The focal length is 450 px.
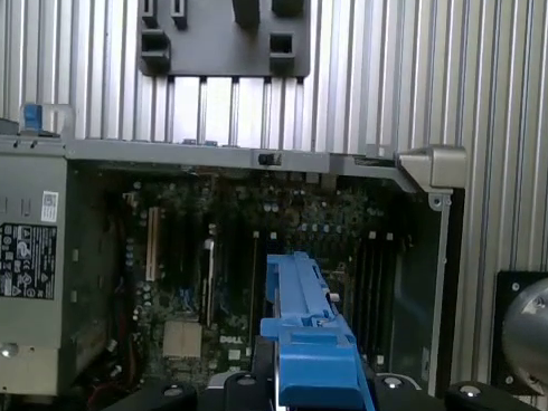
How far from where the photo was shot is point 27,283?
37.3 cm

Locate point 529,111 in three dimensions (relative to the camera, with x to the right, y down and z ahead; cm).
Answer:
(32.1, -11.9, 56.1)

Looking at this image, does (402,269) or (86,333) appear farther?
(402,269)

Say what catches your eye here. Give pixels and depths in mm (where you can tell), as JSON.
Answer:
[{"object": "disk", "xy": [314, 357], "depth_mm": 116}, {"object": "motherboard", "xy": [201, 267]}]

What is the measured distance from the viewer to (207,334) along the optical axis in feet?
1.73

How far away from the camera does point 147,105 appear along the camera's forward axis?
0.54 m

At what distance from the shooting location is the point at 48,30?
53.5 centimetres

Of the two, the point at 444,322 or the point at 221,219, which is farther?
the point at 221,219

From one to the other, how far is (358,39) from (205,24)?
19.0 cm

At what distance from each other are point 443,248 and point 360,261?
0.14 metres

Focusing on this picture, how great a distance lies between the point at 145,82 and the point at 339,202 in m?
0.28

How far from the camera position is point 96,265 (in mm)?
453

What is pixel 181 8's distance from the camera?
1.700ft

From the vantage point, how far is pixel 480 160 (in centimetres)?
55.9

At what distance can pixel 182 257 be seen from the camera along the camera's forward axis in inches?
20.62

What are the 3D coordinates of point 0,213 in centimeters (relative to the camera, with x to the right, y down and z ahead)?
(-23.3, 0.7, 37.0)

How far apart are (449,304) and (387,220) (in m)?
0.16

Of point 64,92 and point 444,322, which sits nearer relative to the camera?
point 444,322
